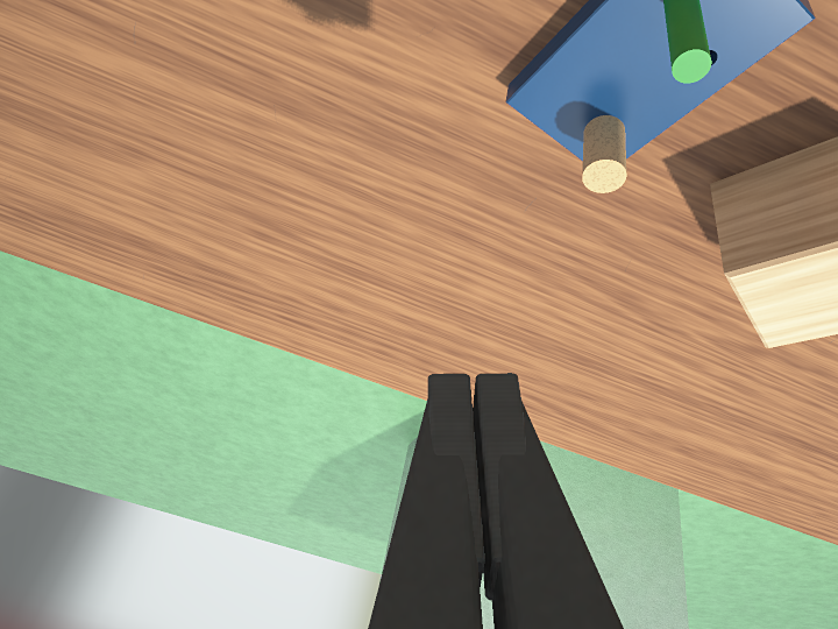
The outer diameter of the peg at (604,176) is 1.3 centimeters.
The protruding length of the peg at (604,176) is 2.1 centimeters.
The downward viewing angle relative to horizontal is 36°.
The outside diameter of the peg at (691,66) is 0.8 centimeters.
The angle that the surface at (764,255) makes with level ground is 89°.
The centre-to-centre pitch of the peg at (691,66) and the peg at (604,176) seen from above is 4.4 centimeters.
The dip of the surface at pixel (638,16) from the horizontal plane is 0°.
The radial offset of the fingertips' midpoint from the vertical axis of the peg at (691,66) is 5.1 centimeters.
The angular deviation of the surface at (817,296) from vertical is 90°.
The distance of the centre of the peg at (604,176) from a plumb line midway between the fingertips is 3.0 centimeters.
